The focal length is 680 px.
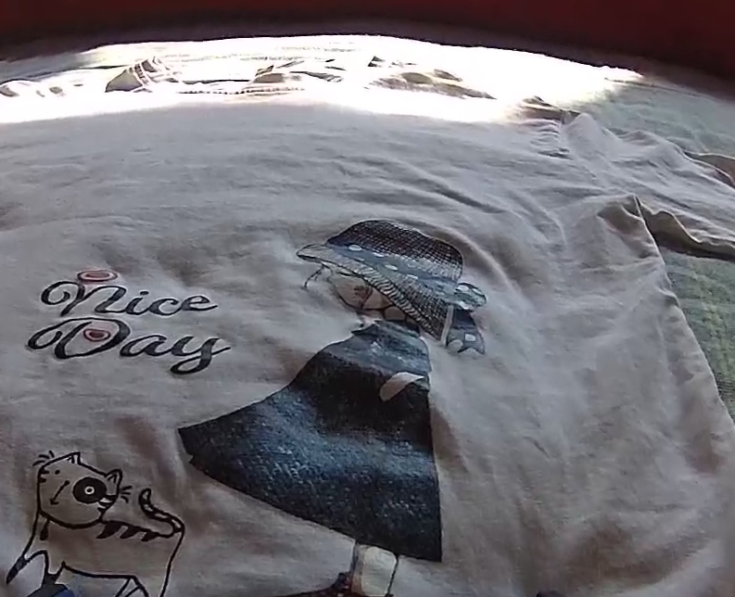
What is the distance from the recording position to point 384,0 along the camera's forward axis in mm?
735

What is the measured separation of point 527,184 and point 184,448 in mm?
228

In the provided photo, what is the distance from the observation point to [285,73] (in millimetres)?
473

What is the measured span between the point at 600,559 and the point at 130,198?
0.239m

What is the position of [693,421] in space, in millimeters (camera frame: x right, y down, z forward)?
(105, 35, 201)

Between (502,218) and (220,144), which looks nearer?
(502,218)

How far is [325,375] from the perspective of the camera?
0.202 m

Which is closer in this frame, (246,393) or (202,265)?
(246,393)

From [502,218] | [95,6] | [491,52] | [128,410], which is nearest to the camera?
[128,410]

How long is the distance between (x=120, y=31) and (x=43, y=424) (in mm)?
686

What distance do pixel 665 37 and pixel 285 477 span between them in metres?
0.784

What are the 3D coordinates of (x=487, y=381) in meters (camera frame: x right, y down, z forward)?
(0.037, 0.025, 0.211)

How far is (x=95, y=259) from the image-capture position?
25.3 centimetres

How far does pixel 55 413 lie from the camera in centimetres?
18.4

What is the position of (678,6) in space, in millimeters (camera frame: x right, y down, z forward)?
(378, -369, 732)

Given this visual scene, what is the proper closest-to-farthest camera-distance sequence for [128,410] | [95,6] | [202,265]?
[128,410], [202,265], [95,6]

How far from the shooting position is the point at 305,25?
0.718m

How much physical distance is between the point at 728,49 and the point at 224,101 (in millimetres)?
664

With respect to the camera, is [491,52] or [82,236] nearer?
[82,236]

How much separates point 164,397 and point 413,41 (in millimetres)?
563

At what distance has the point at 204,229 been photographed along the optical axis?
275 mm

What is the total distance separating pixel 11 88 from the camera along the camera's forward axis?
1.602 ft

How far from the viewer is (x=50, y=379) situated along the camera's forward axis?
0.195 meters
